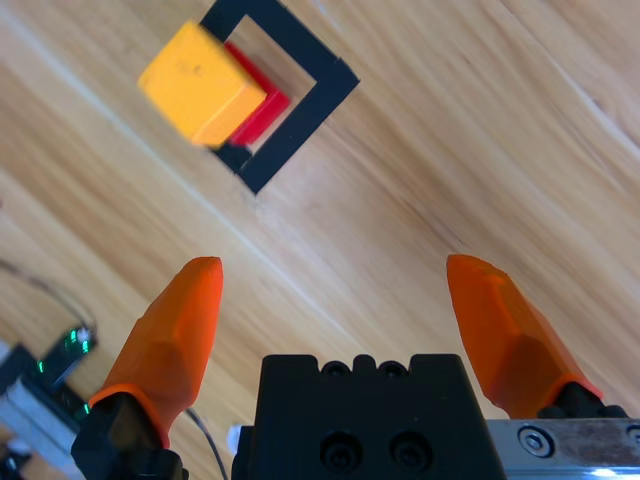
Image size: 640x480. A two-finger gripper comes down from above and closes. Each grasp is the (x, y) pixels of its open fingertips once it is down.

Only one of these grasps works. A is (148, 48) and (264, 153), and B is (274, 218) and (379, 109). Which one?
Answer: A

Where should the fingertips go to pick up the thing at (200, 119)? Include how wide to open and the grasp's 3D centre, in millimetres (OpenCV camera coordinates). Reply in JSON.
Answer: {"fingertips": [[178, 135], [256, 49]], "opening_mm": 64, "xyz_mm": [-57, -85, 214]}

